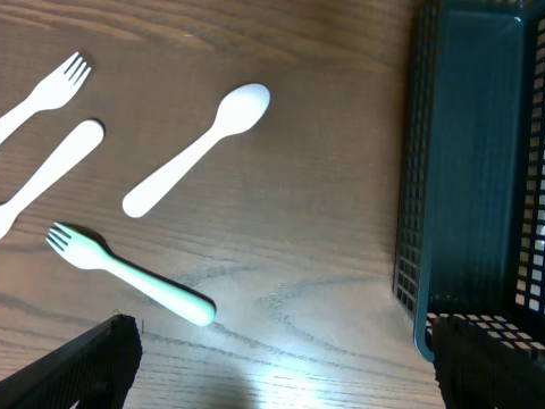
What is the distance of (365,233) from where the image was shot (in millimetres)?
327

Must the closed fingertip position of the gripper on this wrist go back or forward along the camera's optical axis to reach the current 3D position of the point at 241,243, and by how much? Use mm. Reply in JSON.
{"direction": "forward", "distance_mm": 229}

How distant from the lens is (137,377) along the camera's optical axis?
327 mm

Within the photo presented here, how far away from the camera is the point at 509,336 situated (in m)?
0.279

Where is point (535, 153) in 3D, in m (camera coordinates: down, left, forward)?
(-0.043, -0.222, 0.303)

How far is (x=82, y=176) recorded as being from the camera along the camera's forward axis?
319 mm

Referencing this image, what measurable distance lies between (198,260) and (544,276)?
11.13 inches

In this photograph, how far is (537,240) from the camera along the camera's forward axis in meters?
0.297

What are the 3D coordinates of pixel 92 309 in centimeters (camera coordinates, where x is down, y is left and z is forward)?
(9.2, 15.7, 32.4)

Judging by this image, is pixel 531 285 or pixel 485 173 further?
pixel 485 173

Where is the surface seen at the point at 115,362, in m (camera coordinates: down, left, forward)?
(0.039, 0.038, 0.090)

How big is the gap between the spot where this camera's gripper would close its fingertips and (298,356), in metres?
0.256

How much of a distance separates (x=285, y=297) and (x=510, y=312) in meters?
0.198

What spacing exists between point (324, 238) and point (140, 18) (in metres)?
0.246

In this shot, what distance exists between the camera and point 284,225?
32.5 centimetres

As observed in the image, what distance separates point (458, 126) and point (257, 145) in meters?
0.179

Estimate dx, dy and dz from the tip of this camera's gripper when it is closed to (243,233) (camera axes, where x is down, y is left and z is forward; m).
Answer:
(-0.008, 0.026, 0.229)

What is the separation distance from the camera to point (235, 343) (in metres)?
0.328

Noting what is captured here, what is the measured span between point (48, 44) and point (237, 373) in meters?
0.328

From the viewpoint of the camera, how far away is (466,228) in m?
0.326

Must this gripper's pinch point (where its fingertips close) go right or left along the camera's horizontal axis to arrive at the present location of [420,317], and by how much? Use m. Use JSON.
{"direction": "right", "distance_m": 0.097}

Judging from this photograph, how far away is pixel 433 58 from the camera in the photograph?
25.4cm

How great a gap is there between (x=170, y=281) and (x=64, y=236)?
0.097 meters
